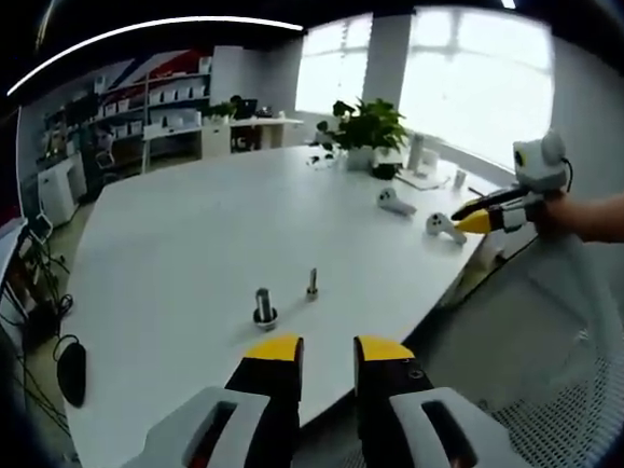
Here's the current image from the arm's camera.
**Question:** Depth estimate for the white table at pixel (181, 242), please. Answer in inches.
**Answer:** 18.5 inches

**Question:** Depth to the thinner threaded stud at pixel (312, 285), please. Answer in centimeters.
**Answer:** 36.0 centimeters

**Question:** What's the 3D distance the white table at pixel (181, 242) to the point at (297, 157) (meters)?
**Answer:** 0.841 meters

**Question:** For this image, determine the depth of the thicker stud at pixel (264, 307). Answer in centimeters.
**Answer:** 29.2 centimeters

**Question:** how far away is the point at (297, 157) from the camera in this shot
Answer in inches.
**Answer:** 45.8 inches

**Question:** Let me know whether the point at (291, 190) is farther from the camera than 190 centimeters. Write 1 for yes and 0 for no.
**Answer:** 0

